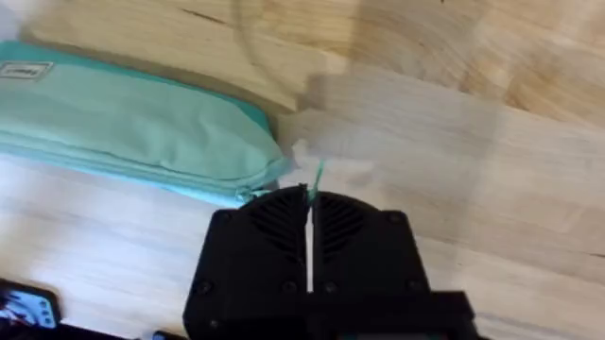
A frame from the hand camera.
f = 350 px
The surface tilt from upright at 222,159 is 40 degrees.
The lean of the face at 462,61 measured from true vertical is 90 degrees.
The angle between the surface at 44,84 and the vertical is 19 degrees.
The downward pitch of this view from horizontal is 56 degrees.
